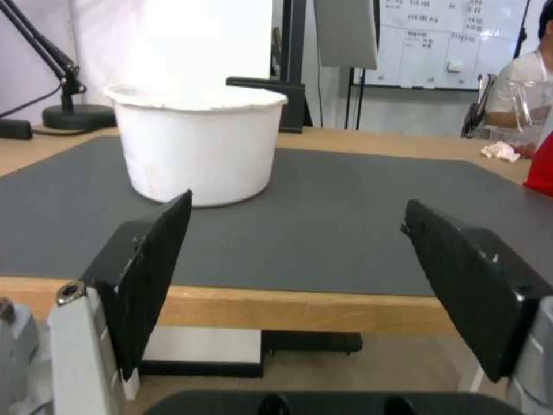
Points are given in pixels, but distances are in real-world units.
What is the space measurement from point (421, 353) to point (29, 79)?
1649 mm

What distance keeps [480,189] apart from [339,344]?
35.07 inches

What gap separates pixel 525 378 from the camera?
7.3 cm

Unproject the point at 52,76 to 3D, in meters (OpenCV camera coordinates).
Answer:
(-0.629, -0.278, 0.778)

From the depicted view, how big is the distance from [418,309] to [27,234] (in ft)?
1.19

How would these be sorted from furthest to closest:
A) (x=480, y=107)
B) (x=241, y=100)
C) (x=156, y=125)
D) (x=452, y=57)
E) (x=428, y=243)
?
1. (x=452, y=57)
2. (x=480, y=107)
3. (x=241, y=100)
4. (x=156, y=125)
5. (x=428, y=243)

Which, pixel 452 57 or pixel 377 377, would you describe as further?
pixel 452 57

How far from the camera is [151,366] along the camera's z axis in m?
1.10

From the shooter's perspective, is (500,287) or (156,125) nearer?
(500,287)

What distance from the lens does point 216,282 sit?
0.23 meters

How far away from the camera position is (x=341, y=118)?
311.1 centimetres

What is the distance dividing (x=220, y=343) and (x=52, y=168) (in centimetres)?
83.2

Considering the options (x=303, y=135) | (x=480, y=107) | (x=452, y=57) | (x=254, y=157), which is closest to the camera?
(x=254, y=157)

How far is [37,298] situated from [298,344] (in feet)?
3.64

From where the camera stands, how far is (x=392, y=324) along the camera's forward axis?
0.23 metres

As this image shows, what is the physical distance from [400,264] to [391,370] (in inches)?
43.34

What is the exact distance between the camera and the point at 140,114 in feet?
0.96

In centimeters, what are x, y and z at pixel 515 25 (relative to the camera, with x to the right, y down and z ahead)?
(237.4, -136.9, 276.5)

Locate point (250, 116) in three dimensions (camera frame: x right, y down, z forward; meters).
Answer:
(-0.030, -0.079, 0.321)

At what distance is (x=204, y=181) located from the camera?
12.83 inches

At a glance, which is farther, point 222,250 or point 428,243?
point 222,250

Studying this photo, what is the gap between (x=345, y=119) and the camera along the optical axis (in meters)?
2.87

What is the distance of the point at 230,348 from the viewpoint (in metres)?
1.11
